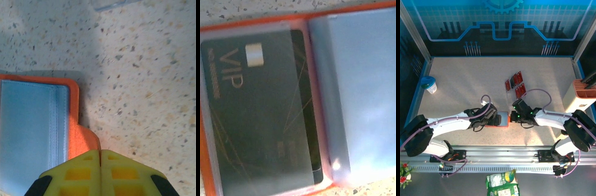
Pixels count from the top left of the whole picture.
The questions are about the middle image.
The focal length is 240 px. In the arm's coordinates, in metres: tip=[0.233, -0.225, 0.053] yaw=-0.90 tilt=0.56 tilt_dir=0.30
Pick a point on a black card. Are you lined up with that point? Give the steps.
Black card: pixel (261, 117)
Where the gripper would land: (272, 136)
Gap right in the image: about -0.006 m
Gap up in the image: about 0.010 m
Image right, in the arm's axes = (cos(yaw), sin(yaw)) = (cos(-0.90), sin(-0.90)) = (0.622, -0.783)
Image up, in the arm's axes = (-sin(yaw), cos(yaw)) = (0.783, 0.622)
Move = gap right * image right + gap up * image up = -0.006 * (0.622, -0.783) + 0.010 * (0.783, 0.622) = (0.004, 0.011) m
New position = tip + move = (0.233, -0.225) + (0.004, 0.011) = (0.237, -0.214) m
Distance to move = sqrt(0.004^2 + 0.011^2) = 0.012 m
Lined up (within 0.02 m)? 0.012 < 0.02, so yes
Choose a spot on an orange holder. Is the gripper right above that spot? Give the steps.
Orange holder: pixel (373, 87)
Where the gripper would land: (272, 136)
Gap right in the image: about 0.058 m
Gap up in the image: about 0.025 m
Image right, in the arm's axes = (cos(yaw), sin(yaw)) = (cos(-0.90), sin(-0.90)) = (0.622, -0.783)
Image up, in the arm's axes = (-sin(yaw), cos(yaw)) = (0.783, 0.622)
Move = gap right * image right + gap up * image up = 0.058 * (0.622, -0.783) + 0.025 * (0.783, 0.622) = (0.056, -0.030) m
New position = tip + move = (0.233, -0.225) + (0.056, -0.030) = (0.289, -0.255) m
Distance to move = sqrt(0.056^2 + (-0.030)^2) = 0.064 m
Lined up (within 0.02 m)? 0.064 >= 0.02, so no
